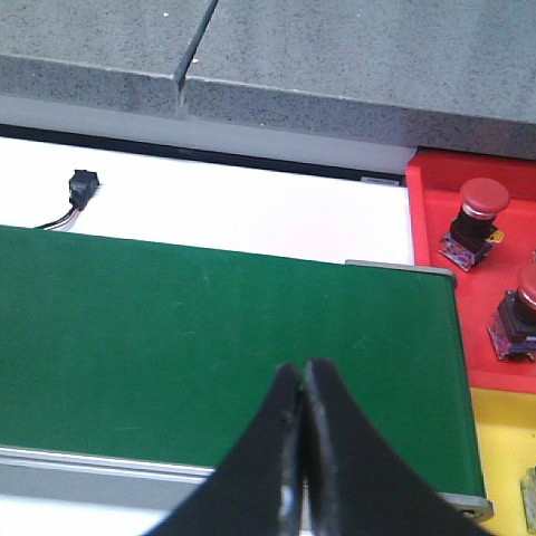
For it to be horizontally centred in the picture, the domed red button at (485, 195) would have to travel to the left.
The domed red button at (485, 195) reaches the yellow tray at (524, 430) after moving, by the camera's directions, 11mm right, 166mm down and 46mm back.
